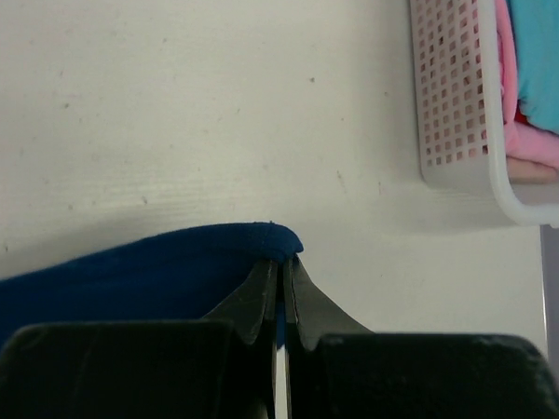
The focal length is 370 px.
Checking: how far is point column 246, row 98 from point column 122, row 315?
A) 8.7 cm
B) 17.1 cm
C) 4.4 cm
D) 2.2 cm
B
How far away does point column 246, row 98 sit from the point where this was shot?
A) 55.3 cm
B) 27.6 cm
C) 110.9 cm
B
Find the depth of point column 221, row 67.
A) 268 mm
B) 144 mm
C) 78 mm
A
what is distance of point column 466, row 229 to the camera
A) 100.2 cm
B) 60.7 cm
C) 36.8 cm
C
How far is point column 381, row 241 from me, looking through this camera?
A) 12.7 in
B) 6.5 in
A
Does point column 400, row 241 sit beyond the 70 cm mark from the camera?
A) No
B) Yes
A
